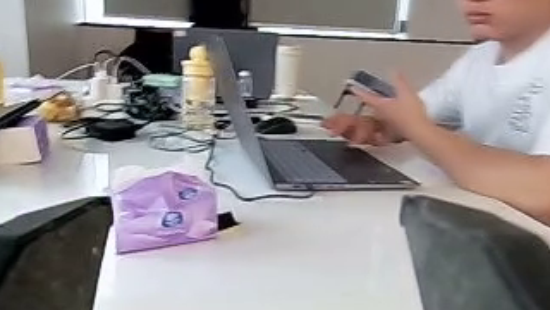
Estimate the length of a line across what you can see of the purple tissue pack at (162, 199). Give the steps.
True span ≈ 7.8 cm
Opposite edges: (158, 172), (169, 245)
Span in the image = √((169 − 158)² + (245 − 172)²) = 74 px
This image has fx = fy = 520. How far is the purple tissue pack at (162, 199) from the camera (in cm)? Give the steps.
Distance from the camera = focal length × true span ÷ span in the image = 520 × 7.8 ÷ 74 = 54.8 cm
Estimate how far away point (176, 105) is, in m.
1.29
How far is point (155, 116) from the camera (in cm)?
120.5
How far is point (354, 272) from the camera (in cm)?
52.0
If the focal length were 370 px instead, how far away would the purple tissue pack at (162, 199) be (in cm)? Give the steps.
Distance from the camera = focal length × true span ÷ span in the image = 370 × 7.8 ÷ 74 = 39.0 cm
